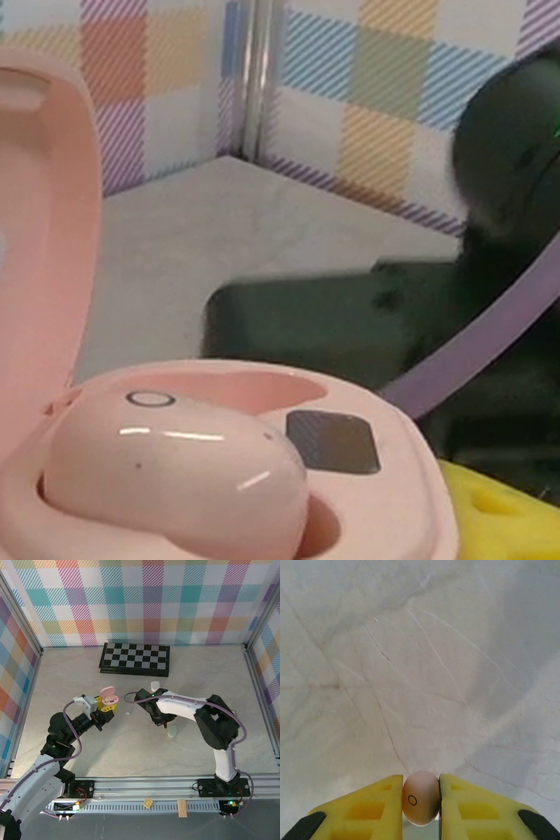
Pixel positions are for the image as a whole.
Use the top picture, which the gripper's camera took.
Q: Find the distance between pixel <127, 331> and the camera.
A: approximately 59.8 centimeters
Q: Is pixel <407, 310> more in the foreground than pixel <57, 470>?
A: nope
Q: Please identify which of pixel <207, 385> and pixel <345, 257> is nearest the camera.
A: pixel <207, 385>
